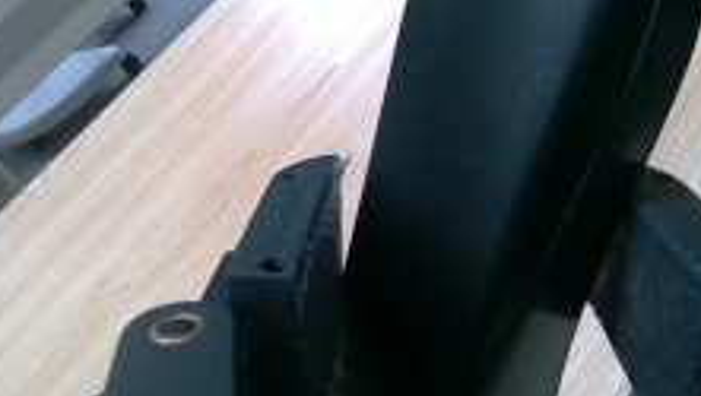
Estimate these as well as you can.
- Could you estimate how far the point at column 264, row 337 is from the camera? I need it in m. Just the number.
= 0.076
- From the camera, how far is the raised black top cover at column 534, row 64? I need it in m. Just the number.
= 0.076
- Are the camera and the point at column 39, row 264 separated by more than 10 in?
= yes
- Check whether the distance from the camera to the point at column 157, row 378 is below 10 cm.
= yes
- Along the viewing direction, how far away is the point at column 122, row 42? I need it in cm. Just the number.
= 202.1
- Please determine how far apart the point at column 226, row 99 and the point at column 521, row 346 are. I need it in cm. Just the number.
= 39.0
